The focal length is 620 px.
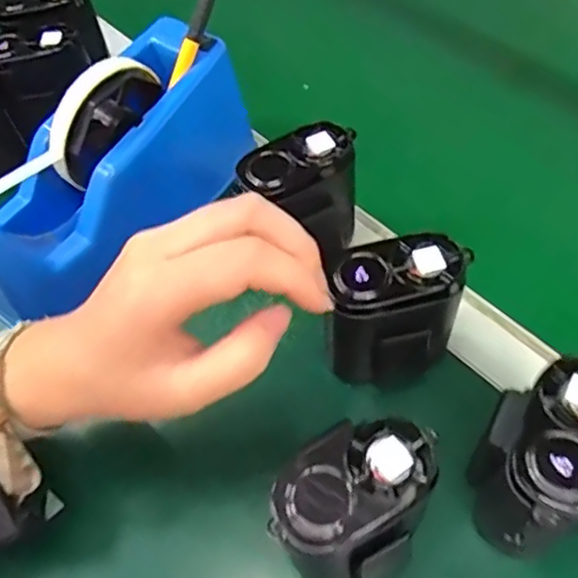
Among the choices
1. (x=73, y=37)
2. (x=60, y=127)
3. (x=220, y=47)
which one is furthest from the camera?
(x=73, y=37)

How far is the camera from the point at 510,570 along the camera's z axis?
0.299 metres

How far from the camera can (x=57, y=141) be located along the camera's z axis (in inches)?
13.45

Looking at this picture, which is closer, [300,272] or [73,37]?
[300,272]

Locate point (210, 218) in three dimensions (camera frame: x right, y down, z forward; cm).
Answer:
(-2.8, -2.6, 22.3)

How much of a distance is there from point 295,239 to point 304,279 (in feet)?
0.056

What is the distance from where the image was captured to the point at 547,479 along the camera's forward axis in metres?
0.233

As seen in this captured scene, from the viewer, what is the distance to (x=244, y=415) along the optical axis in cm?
35.8

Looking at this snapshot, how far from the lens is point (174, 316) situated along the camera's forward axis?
21.8 cm

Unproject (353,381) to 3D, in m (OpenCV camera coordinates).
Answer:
(0.036, 0.052, 0.348)

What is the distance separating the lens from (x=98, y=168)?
35.0 cm

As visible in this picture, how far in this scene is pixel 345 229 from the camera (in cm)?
37.2

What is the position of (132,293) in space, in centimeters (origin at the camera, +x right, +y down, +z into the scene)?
(-5.5, 0.1, 21.8)

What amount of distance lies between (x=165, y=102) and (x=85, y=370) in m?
0.189

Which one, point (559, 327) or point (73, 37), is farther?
point (559, 327)

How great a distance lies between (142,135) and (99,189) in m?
0.039

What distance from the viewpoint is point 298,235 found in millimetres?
232

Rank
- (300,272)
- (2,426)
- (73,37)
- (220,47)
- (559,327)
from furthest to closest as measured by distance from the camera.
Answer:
(559,327) → (73,37) → (220,47) → (2,426) → (300,272)

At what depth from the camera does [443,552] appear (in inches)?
12.45

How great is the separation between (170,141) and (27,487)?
21.0 cm

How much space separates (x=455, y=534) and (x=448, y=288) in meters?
0.130

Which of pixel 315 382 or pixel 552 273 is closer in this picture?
pixel 315 382

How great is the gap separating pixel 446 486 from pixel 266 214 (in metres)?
0.189
